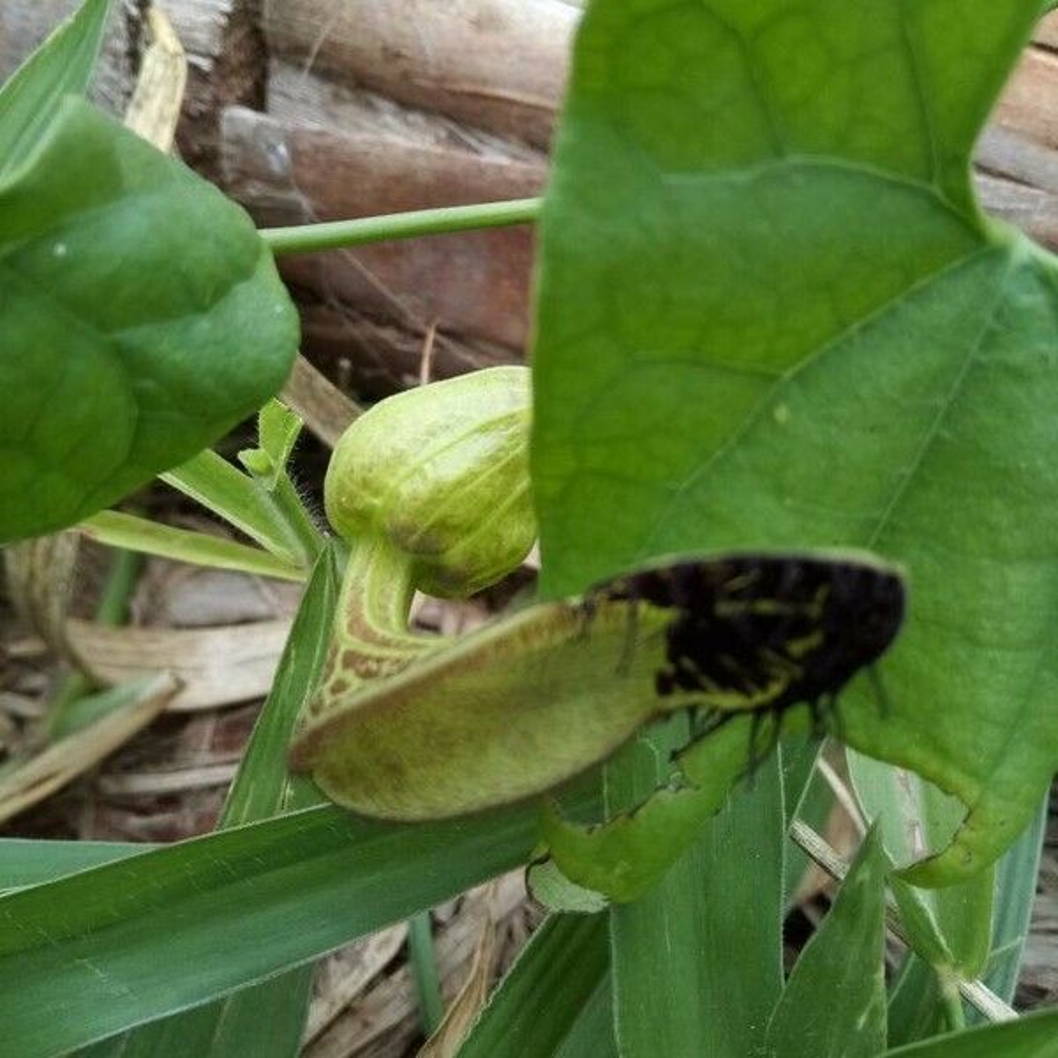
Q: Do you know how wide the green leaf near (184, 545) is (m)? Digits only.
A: 0.003
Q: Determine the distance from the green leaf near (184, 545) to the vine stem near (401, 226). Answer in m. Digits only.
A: 0.070
